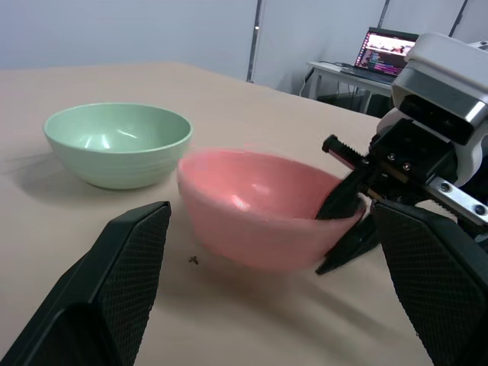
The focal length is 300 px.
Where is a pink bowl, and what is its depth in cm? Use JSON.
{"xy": [253, 203], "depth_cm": 26.7}
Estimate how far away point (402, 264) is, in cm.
8.3
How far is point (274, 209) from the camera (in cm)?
26.4
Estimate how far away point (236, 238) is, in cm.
17.5
